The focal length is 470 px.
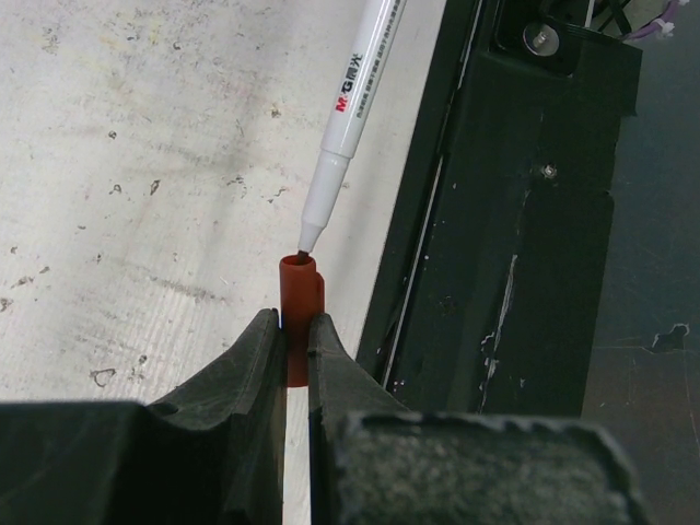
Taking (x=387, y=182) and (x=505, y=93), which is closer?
(x=387, y=182)

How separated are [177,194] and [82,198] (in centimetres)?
5.9

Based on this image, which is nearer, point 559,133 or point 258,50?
point 258,50

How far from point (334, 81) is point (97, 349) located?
23.9 centimetres

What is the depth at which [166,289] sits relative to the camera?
0.287 m

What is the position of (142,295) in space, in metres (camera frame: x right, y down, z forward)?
(-0.128, 0.021, 0.283)

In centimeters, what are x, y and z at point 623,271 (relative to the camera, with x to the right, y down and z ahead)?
(20.0, 0.7, 36.1)

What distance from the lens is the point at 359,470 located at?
31 millimetres

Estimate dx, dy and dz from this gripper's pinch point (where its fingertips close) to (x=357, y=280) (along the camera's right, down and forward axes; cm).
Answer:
(2.1, -0.7, 16.8)

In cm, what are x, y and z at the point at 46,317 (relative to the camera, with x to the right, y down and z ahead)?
(-18.2, 3.3, 26.8)

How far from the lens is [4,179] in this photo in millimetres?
277

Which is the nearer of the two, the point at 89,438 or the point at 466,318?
the point at 89,438

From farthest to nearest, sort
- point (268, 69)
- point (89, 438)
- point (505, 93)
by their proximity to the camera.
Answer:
point (505, 93)
point (268, 69)
point (89, 438)

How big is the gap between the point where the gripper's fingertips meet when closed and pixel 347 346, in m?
0.163

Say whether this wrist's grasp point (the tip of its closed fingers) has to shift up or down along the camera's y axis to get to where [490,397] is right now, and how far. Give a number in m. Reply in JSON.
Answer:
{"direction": "down", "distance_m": 0.071}

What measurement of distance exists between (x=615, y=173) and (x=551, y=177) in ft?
0.181

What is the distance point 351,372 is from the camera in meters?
0.094

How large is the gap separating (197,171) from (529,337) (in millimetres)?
252

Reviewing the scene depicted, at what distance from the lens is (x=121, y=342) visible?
0.275m

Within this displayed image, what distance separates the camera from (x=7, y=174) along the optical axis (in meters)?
0.278

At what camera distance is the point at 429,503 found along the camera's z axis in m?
0.030

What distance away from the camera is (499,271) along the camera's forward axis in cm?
34.0

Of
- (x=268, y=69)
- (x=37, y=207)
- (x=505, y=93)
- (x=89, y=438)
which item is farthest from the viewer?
(x=505, y=93)

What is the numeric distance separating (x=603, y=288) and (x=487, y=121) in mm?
147

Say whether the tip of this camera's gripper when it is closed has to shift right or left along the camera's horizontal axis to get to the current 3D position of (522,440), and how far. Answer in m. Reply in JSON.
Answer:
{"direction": "right", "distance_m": 0.029}

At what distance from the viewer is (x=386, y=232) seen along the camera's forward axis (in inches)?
12.89

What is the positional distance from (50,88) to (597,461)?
359mm
